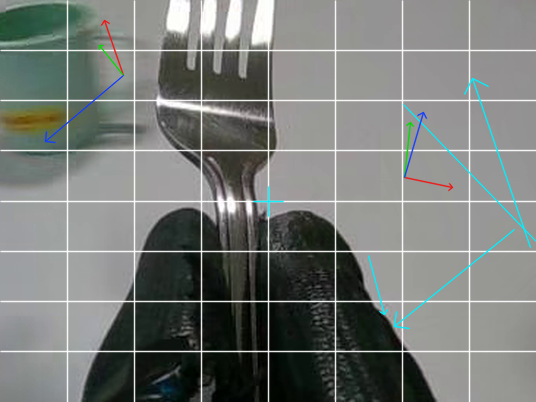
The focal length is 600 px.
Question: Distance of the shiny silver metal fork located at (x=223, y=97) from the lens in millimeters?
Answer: 120 millimeters

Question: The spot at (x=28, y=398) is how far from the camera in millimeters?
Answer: 229 millimeters

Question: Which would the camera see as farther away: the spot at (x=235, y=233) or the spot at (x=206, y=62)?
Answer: the spot at (x=206, y=62)

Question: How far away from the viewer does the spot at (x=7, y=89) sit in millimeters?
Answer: 341 millimeters

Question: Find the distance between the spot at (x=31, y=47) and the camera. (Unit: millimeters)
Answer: 330 millimeters

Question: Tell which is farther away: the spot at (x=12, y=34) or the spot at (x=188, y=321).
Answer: the spot at (x=12, y=34)

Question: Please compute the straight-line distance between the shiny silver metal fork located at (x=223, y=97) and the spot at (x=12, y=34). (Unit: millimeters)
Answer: 310 millimeters

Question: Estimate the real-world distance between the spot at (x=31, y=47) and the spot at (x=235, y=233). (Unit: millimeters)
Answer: 283 millimeters

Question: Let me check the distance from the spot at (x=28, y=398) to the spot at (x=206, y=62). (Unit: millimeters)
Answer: 173 millimeters

